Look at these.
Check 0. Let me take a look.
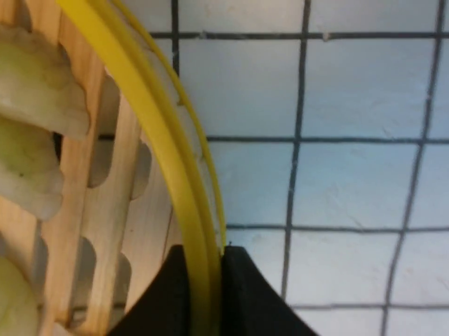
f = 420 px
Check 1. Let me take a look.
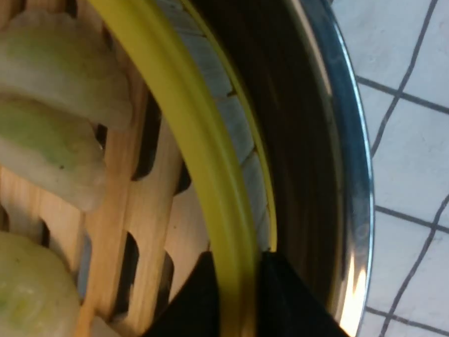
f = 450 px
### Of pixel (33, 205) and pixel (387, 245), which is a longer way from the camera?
pixel (387, 245)

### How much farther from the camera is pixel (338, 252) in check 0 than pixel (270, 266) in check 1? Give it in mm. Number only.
79

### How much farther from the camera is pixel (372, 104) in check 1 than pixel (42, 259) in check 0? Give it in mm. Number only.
30

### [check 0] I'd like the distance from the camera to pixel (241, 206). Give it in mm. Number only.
173

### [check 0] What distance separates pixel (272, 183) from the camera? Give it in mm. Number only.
171

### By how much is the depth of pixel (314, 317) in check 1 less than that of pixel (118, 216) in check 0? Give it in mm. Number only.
62

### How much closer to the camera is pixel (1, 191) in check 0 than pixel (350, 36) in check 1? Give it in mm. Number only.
37

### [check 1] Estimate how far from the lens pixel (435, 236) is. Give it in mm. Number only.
192

